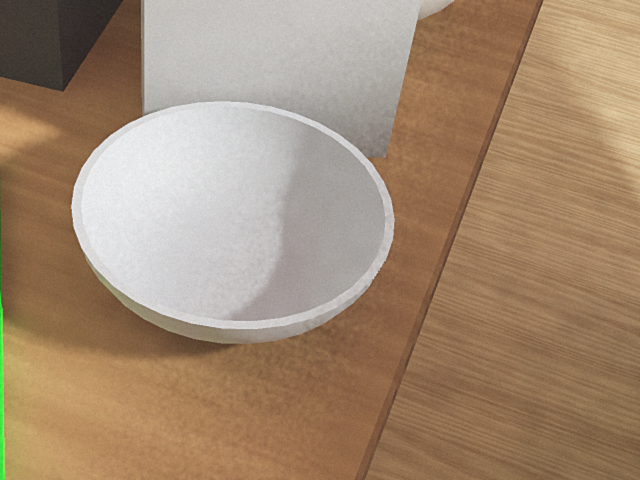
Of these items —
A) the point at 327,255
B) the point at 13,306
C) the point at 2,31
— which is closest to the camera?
the point at 13,306

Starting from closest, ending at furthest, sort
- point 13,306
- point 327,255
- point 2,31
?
point 13,306 < point 327,255 < point 2,31

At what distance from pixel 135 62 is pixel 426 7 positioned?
0.12 meters

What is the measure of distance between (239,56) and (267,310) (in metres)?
0.09

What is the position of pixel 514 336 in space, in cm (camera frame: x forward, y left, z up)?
(119.1, -22.8, -11.3)

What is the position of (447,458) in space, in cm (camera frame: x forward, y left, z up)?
(106.4, -13.4, -22.9)

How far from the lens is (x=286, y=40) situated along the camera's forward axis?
1.173 feet

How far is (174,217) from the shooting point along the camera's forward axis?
1.195 feet

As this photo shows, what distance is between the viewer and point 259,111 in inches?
14.55

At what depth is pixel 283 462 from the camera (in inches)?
12.02

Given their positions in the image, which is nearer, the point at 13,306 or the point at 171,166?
the point at 13,306

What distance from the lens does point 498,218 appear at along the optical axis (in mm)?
1327

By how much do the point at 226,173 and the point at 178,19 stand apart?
0.198 ft

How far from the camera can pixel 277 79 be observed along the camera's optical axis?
0.37 meters

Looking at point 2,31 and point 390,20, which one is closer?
point 390,20

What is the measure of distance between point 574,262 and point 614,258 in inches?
2.24

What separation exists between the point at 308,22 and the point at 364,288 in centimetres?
9.9

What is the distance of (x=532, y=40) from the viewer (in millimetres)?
1624

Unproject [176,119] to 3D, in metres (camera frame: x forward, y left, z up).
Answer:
(0.364, 0.052, 0.043)

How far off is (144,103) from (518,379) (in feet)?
2.80

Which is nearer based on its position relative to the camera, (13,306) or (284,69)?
(13,306)

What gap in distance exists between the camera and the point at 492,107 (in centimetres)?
43.9

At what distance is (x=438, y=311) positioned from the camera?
120.3cm
